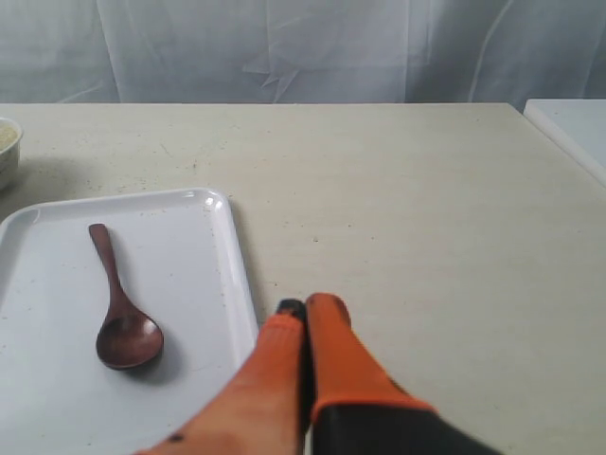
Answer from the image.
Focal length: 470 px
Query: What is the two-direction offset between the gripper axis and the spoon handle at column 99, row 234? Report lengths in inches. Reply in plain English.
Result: In gripper coordinates, pointing the fingers straight at the spoon handle at column 99, row 234 calls for a shift of 6.5 inches left and 3.2 inches down.
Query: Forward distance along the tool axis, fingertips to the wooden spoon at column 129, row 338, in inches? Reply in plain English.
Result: 6.1 inches ahead.
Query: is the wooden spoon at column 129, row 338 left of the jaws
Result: Yes
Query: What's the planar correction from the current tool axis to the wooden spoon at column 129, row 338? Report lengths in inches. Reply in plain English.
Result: The gripper should go 4.4 inches left and 4.4 inches down.
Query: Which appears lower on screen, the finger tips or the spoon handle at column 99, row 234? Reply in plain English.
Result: In the picture, the finger tips appear lower than the spoon handle at column 99, row 234.
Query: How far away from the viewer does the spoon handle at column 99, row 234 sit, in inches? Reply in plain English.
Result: 15.2 inches.
